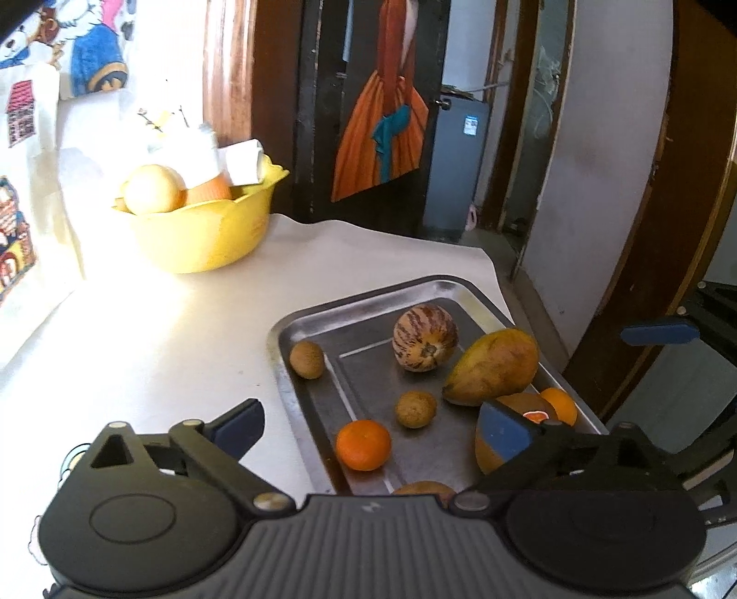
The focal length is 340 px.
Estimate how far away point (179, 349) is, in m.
0.26
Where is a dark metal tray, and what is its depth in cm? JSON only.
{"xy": [362, 383], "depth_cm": 24.8}
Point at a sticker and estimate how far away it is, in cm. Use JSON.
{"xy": [472, 121], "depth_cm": 151.4}
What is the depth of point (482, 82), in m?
1.75
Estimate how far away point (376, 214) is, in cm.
98.9
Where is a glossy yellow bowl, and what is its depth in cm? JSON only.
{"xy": [206, 236], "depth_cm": 30.0}
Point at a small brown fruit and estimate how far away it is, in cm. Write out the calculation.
Location: (305, 356)
Opposite edges: (290, 351), (324, 368)
Apparent span = √((324 − 290)² + (368 − 351)²) = 38 px
True span ≈ 2.8 cm
Depth = focal length × true span / apparent span = 340 × 2.8 / 38 = 25.1 cm
